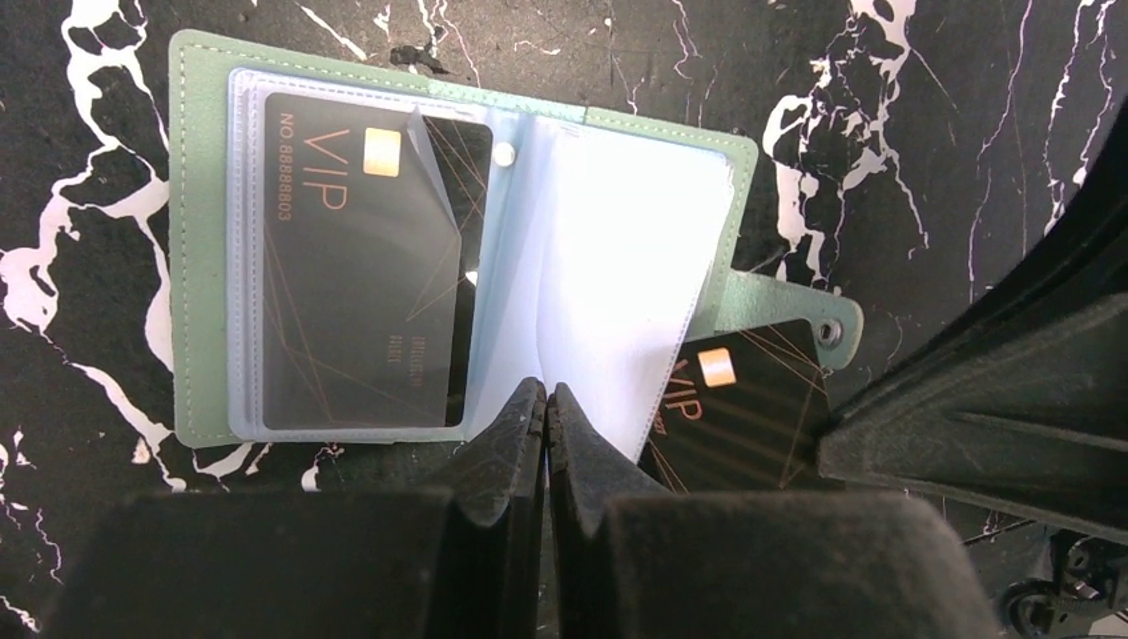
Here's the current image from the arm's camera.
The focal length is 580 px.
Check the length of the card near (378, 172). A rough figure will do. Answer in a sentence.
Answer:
I'd put the card near (378, 172) at 4 in.
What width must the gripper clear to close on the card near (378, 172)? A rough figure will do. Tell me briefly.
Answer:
About 2 in across.
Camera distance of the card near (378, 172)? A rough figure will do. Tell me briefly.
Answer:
About 6 in from the camera.
